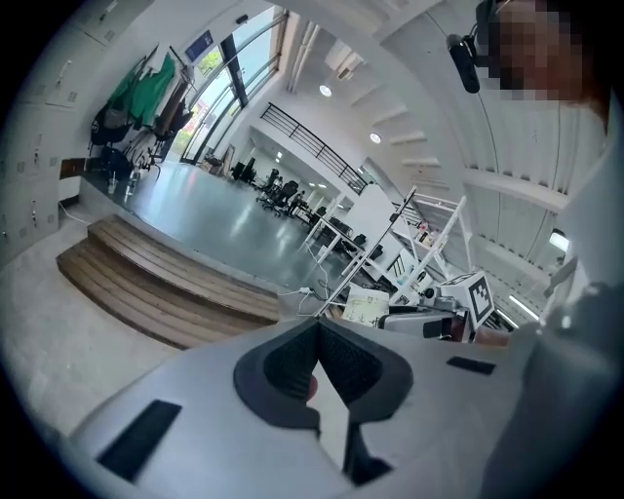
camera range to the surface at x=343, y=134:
6.23 meters.
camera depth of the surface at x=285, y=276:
1.73 meters.
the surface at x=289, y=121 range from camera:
5.42 meters.
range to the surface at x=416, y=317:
0.14 meters.
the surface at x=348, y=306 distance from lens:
0.18 meters.
